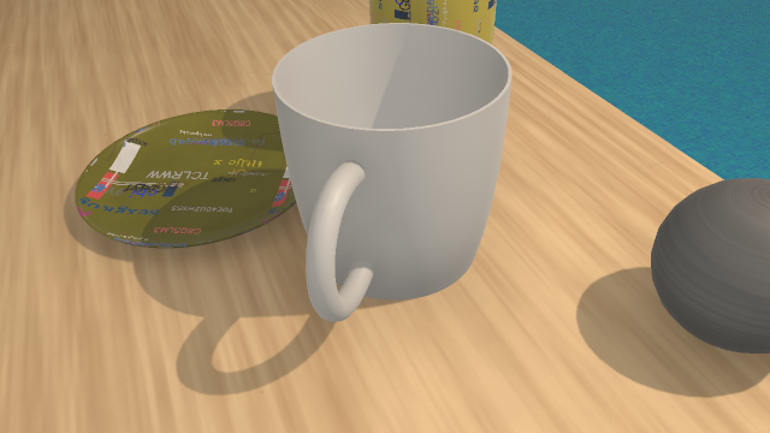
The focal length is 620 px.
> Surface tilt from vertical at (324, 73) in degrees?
1
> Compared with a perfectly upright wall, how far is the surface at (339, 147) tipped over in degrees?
0
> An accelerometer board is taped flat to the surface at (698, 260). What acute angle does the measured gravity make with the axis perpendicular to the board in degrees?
63
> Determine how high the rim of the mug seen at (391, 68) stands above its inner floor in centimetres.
8.7
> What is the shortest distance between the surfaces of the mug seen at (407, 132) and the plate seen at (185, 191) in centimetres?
1.2
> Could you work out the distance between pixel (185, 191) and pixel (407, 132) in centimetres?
17.3
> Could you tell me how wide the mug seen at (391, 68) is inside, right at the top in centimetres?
9.2
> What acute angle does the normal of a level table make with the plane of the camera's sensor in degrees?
39
